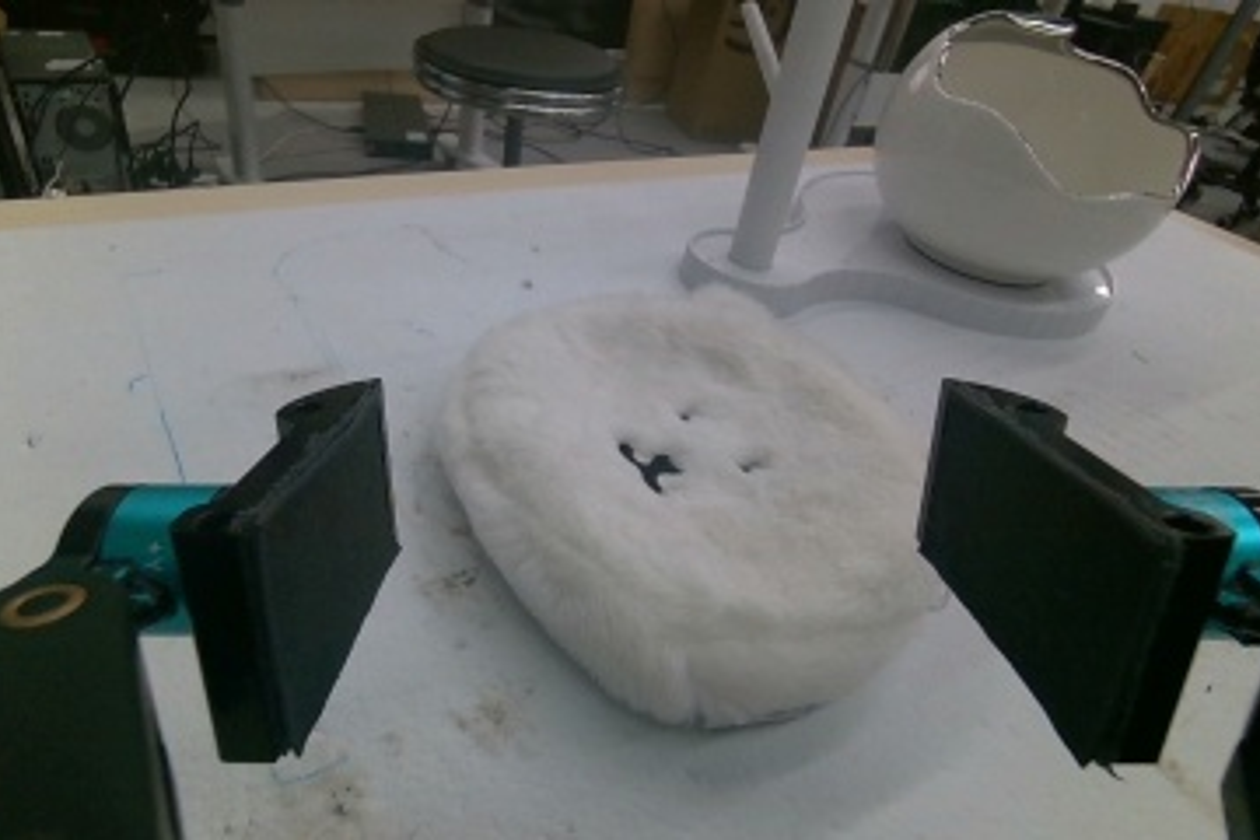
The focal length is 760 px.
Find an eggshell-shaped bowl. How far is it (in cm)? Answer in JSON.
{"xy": [1030, 162], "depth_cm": 30.5}
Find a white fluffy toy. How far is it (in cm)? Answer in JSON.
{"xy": [687, 477], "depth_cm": 20.5}
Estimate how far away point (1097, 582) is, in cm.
7.4
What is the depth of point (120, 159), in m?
1.383
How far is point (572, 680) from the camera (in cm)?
17.3
